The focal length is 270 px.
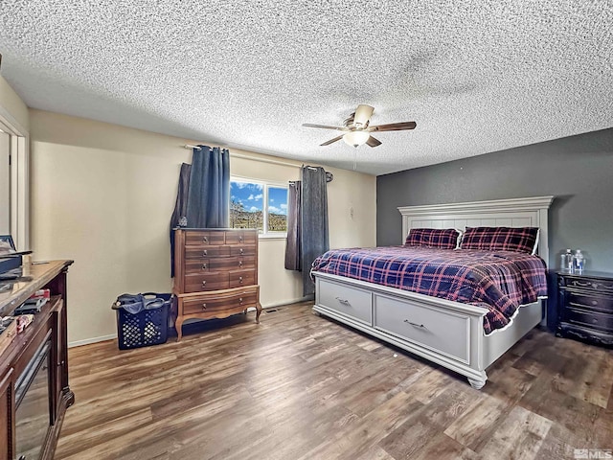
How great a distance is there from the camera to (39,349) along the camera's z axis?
118cm

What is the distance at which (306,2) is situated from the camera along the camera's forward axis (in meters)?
1.27

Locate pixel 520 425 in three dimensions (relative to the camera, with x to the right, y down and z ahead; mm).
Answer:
(1237, 1132, 1558)

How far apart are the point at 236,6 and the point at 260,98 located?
91cm

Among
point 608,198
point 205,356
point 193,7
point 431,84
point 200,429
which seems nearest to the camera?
point 193,7

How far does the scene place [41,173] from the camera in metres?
2.44

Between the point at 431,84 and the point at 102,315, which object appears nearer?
the point at 431,84

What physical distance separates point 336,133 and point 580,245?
301 cm

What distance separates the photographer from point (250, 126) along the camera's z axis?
282 cm

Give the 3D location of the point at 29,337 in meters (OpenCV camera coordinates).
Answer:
(-1.04, 0.40, 1.01)

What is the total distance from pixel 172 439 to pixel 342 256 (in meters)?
2.31

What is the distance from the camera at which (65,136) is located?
2.55m

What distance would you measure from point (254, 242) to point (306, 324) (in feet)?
3.78

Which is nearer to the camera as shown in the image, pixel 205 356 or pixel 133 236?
pixel 205 356

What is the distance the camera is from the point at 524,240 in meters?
3.21

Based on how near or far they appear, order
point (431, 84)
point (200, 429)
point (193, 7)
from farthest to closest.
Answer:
1. point (431, 84)
2. point (200, 429)
3. point (193, 7)

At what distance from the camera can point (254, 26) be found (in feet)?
4.66

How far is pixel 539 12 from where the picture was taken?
1.31 metres

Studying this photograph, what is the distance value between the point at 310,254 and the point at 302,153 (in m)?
1.49

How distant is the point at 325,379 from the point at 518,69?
254 centimetres

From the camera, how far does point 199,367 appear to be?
2.21m

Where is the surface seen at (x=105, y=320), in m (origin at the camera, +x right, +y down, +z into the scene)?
(-2.03, 0.92, 2.73)

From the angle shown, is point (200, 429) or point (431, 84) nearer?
point (200, 429)
